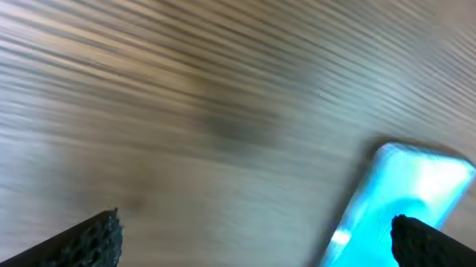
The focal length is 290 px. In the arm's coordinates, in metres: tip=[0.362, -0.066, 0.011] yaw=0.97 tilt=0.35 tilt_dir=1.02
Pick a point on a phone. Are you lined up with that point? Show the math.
Phone: pixel (419, 178)
Spot straight below the gripper: (239, 184)
Error right in the image ≈ 0.091 m
Error up in the image ≈ -0.012 m (measured in the arm's xy plane; from this camera angle, the point appears above the landing spot)
Image right, in the arm's axes = (cos(yaw), sin(yaw)) = (cos(0.97), sin(0.97)) = (0.565, 0.825)
Image up, in the arm's axes = (-sin(yaw), cos(yaw)) = (-0.825, 0.565)
Move = error right · image right + error up · image up = 0.091 · (0.565, 0.825) + (-0.012) · (-0.825, 0.565) = (0.061, 0.068) m
New position = tip + move = (0.362, -0.066) + (0.061, 0.068) = (0.423, 0.002) m
Length of the move = √(0.061² + 0.068²) = 0.091 m
Lined up (within 0.02 m)? 0.091 ≥ 0.02, so no
